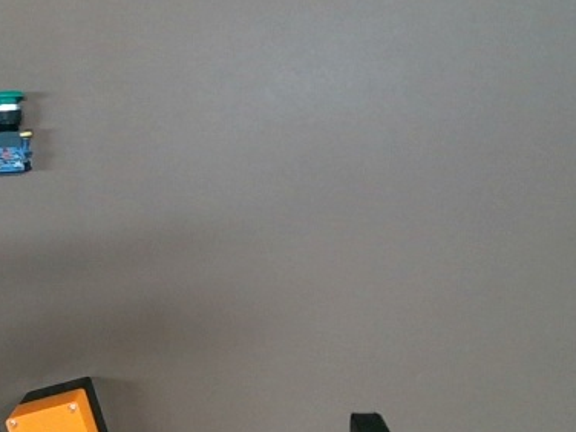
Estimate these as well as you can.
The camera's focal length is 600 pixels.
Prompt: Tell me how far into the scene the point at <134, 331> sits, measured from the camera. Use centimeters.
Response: That's 60.4 centimeters.

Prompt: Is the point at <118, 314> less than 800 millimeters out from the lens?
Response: Yes

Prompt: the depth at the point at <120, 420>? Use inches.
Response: Around 24.2 inches.

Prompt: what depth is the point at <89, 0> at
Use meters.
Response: 0.554 meters, roughly.

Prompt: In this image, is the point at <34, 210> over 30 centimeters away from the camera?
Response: Yes

